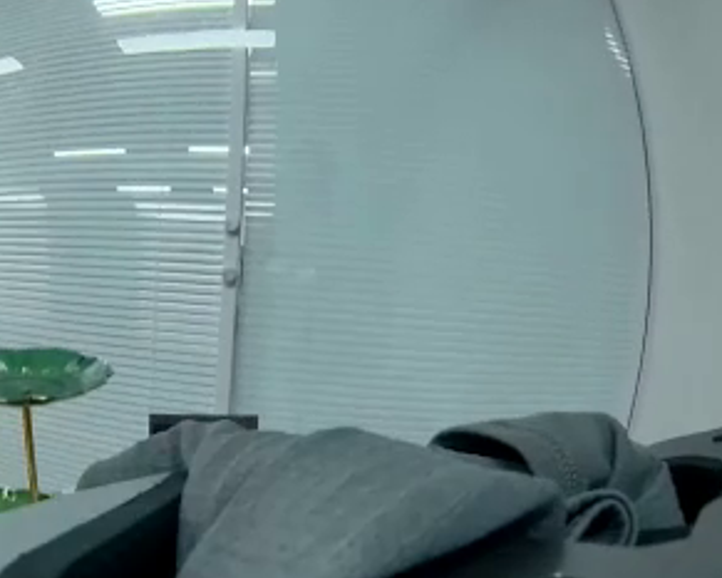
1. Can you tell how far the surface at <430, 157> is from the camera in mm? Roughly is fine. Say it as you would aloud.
eight hundred forty-four millimetres
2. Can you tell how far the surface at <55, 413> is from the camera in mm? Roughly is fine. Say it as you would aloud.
six hundred forty-two millimetres
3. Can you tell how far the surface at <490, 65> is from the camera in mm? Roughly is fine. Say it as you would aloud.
eight hundred eighty-five millimetres
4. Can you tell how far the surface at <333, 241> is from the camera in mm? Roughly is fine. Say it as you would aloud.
seven hundred ninety-two millimetres
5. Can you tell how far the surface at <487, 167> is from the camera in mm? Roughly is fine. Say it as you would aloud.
eight hundred eighty millimetres
